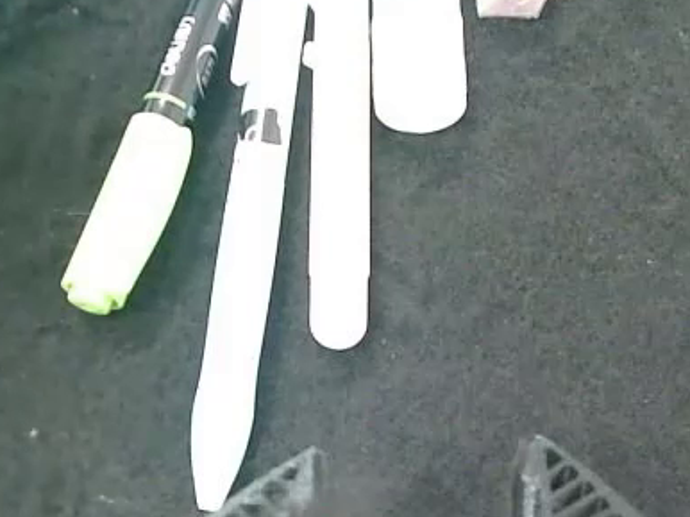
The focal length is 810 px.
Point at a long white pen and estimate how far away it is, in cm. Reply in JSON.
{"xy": [247, 249], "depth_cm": 16.1}
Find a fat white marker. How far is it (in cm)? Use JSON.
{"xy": [420, 36], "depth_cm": 17.4}
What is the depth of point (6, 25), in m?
0.173
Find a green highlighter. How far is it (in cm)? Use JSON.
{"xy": [127, 213], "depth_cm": 15.8}
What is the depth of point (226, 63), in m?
0.177
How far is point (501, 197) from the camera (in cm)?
18.2
